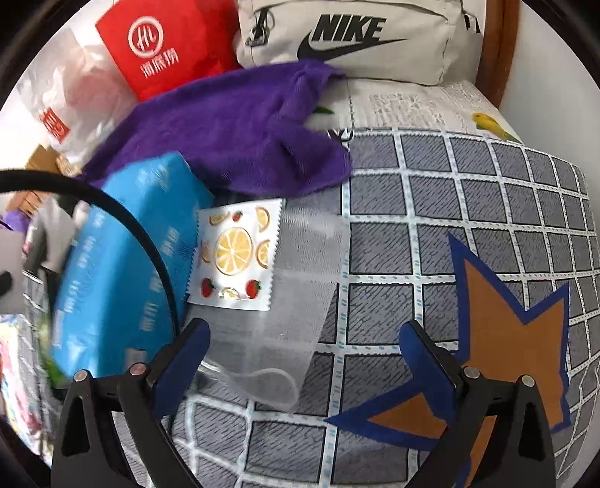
What distance is the spot at 267,229 from the camera at? (Unit: centimeters)
13 cm
What distance separates the spot at 300,304 from the spot at 298,370? (Unit: centimeters)
4 cm
distance from camera to the spot at 466,358? (Unit: centimeters)
9 cm
The spot at 338,147 or the spot at 456,245: which one is farther away from the camera?
the spot at 338,147
Could you work out the distance between the spot at 456,245 and the spot at 466,358? (Unit: centimeters)
7 cm
Give me the range from the camera to the spot at 300,304. (Unit: centimeters)
12 cm
Quick one: depth of the spot at 298,370? (Unit: centimeters)
10 cm
